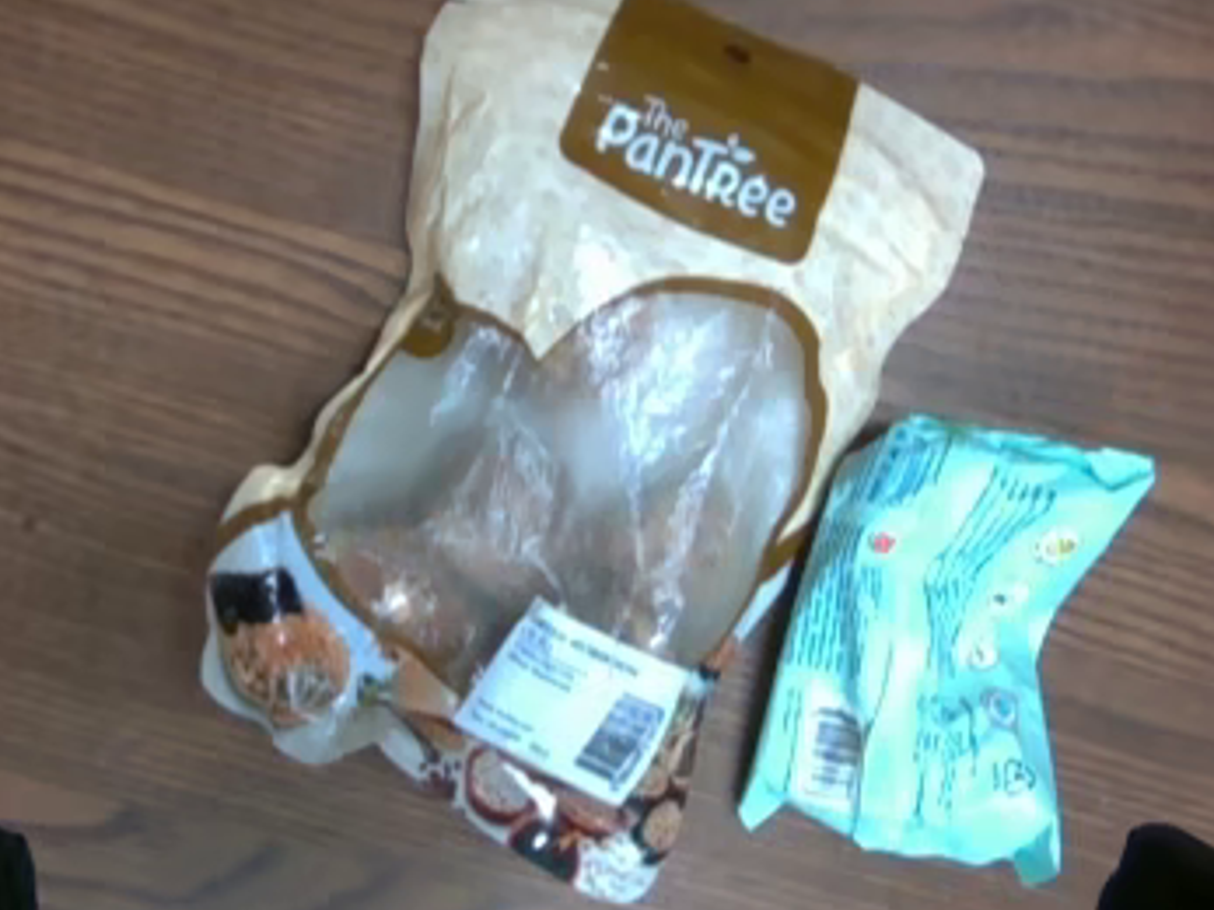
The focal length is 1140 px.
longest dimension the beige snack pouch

21.2 cm

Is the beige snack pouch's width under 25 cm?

yes

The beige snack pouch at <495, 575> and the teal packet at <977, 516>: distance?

12.2 cm

